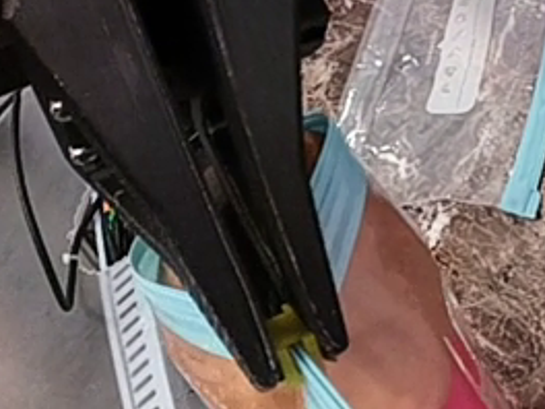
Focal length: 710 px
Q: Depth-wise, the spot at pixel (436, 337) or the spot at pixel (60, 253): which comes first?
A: the spot at pixel (436, 337)
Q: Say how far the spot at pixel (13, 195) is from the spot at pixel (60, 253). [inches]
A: 5.4in
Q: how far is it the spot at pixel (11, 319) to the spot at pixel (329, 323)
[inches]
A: 18.4in
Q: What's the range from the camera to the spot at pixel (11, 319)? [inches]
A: 20.8in
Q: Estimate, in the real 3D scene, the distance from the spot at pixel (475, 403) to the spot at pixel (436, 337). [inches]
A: 0.8in
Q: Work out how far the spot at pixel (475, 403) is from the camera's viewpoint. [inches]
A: 6.1in
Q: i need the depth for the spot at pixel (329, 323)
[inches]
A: 4.7in
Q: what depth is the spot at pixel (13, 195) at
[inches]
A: 24.7in
